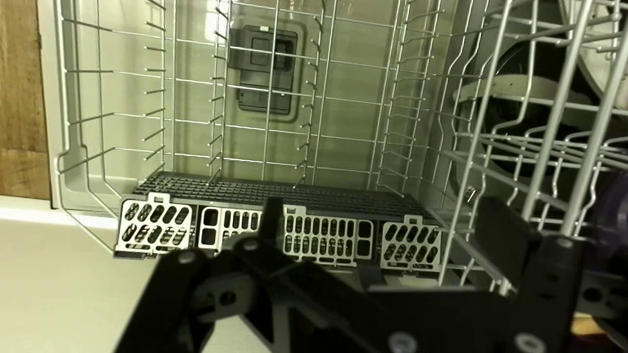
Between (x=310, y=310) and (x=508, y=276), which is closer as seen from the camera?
(x=310, y=310)

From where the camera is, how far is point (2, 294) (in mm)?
575

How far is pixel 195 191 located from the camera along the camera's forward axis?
52.8 cm

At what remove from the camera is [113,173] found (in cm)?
66.0

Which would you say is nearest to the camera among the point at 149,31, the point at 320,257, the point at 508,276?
the point at 508,276

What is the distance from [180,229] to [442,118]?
0.49 m

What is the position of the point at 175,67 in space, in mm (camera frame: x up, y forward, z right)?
(188, 616, -240)

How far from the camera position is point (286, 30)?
2.025 feet

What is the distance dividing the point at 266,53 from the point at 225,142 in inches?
6.88

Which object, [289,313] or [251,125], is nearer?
[289,313]

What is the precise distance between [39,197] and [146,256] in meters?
0.57

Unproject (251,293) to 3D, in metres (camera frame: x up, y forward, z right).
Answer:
(-0.037, 0.116, -0.021)

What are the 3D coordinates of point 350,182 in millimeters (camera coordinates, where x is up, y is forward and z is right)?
(-10, 698, 67)

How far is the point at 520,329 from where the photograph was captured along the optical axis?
0.07 m

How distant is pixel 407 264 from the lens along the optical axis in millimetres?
515

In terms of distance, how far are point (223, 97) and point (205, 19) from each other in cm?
12.9

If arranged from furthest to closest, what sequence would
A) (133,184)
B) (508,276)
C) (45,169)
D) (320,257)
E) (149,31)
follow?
(45,169)
(133,184)
(149,31)
(320,257)
(508,276)

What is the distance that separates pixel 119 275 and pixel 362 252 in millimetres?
452

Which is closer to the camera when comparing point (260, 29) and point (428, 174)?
point (260, 29)

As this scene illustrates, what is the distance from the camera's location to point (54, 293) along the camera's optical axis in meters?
0.59

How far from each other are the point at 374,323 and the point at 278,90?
60.1cm

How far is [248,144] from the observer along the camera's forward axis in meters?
0.66

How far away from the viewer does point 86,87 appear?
2.025 feet
